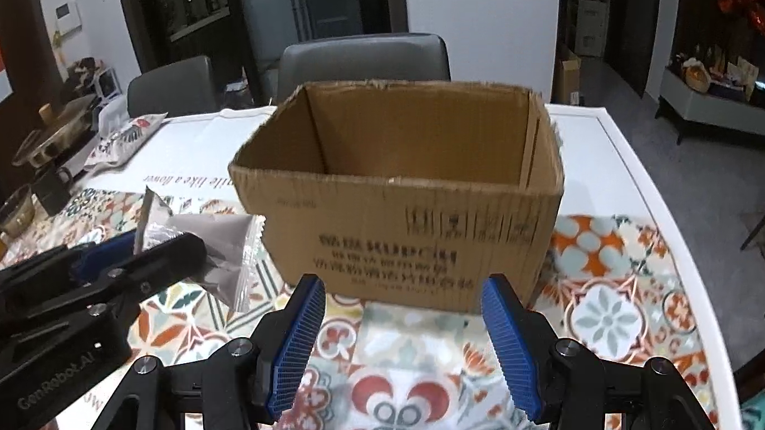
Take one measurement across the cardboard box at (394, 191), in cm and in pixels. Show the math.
Actual size ≈ 20.1 cm
Edges: (387, 301), (402, 82)
Size in pixels = √((402 - 387)² + (301 - 82)²) = 220 px
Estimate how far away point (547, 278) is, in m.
0.308
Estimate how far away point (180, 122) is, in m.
0.705
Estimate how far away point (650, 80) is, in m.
2.052
